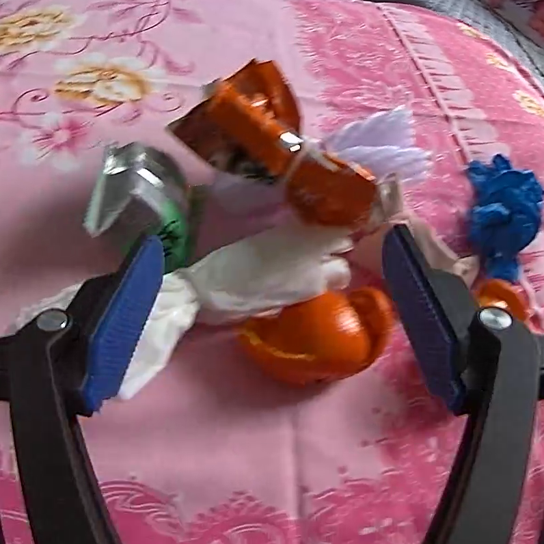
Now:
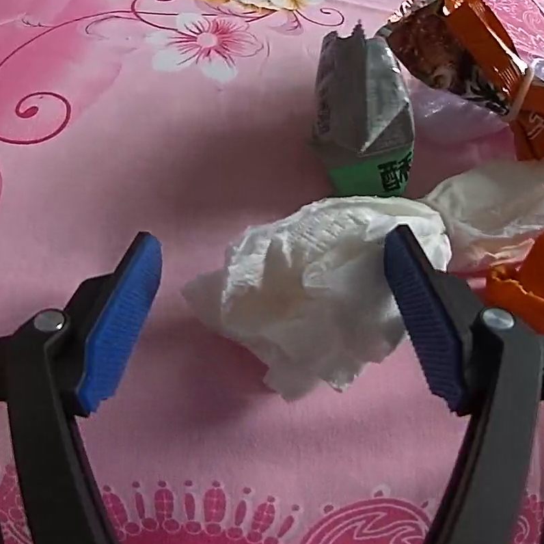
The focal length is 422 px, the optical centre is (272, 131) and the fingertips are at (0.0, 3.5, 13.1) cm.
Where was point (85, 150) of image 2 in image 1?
out of view
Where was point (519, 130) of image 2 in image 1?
[295, 202]
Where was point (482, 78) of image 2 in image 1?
[255, 160]
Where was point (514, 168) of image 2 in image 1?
[280, 236]
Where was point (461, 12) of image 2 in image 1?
[223, 108]
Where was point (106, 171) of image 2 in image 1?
out of view
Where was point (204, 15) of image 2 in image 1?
[63, 113]
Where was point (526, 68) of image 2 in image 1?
[298, 146]
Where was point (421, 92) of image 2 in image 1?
[209, 173]
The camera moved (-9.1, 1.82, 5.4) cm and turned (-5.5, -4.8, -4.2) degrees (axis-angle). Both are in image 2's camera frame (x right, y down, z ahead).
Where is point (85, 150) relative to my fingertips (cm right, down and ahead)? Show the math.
In image 1: out of view, so can't triangulate
Estimated depth ≈ 17.1 cm
Right of the camera ≈ -8.1 cm
Down from the camera ≈ 0.8 cm
From the fingertips = (right, down, depth) - fingertips = (-8.1, 0.8, 17.1) - (0.0, 3.5, 13.1) = (-8.1, -2.7, 4.0) cm
Between the fingers? no
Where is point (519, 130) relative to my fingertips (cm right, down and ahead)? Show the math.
In image 1: (295, 202)
Lens distortion: too large to triangulate
Estimated depth ≈ 18.1 cm
Right of the camera ≈ 12.1 cm
Down from the camera ≈ 0.0 cm
From the fingertips = (right, down, depth) - fingertips = (12.1, 0.0, 18.1) - (0.0, 3.5, 13.1) = (12.1, -3.5, 5.0) cm
Between the fingers? no
